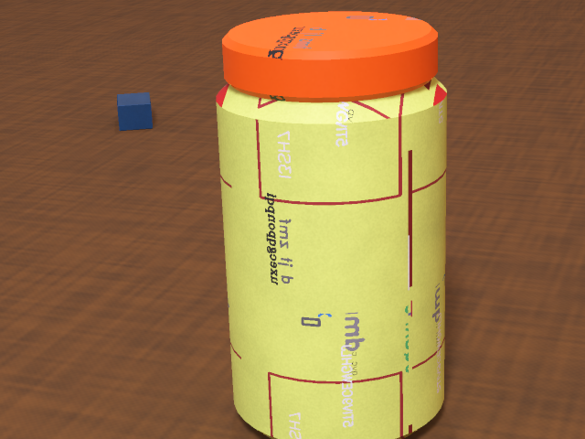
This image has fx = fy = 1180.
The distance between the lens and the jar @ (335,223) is 14 inches.
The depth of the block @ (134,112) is 30 inches.
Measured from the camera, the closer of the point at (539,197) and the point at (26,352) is the point at (26,352).
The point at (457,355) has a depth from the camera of 18 inches.
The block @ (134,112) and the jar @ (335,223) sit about 17 inches from each other.
